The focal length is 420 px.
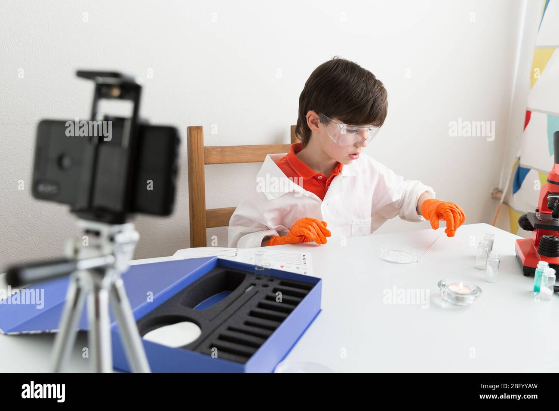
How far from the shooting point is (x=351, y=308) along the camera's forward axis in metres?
0.87

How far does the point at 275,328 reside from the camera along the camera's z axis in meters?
0.69

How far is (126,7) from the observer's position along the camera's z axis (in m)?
1.56

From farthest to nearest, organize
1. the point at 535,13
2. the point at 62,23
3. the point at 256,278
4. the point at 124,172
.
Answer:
the point at 535,13
the point at 62,23
the point at 256,278
the point at 124,172

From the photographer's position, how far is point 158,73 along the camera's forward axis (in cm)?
165

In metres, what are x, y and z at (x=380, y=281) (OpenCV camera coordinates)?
(0.24, 0.18, 1.00)

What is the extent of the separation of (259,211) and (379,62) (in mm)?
1133

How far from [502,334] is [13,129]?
1594 mm

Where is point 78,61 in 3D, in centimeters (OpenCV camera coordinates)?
(-72, -52, 152)

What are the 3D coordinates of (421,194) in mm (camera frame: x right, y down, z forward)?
(524, -39, 1555)

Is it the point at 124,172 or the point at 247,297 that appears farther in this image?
the point at 247,297

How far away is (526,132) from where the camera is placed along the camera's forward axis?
2330 mm

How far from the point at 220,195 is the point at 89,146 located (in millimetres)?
1491

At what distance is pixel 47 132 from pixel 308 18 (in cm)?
170

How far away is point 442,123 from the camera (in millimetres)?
2342

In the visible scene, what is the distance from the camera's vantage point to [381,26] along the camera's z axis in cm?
205

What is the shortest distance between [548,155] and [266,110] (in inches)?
57.2

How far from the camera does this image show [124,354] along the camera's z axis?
0.64 metres

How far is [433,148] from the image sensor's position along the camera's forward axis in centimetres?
235

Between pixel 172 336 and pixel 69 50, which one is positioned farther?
pixel 69 50

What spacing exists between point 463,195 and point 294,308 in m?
2.10

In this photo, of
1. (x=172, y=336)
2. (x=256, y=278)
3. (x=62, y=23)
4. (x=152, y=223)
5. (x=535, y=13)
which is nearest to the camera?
(x=172, y=336)
